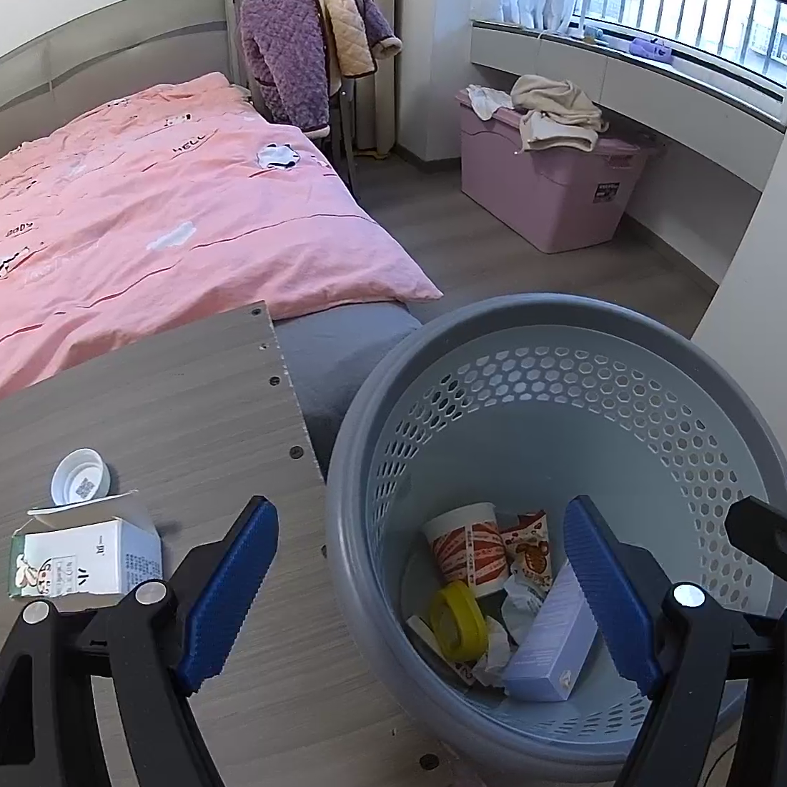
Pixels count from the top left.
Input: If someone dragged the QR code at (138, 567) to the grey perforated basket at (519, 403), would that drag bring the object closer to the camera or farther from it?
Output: farther
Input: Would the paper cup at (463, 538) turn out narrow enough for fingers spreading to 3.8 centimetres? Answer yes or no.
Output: No.
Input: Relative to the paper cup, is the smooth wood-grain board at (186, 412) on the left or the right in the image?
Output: left
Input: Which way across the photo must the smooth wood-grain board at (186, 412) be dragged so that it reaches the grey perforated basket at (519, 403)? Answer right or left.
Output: right
